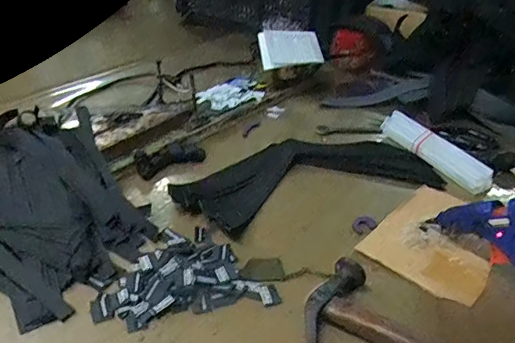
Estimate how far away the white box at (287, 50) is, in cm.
78.9
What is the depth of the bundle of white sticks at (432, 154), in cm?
66.0
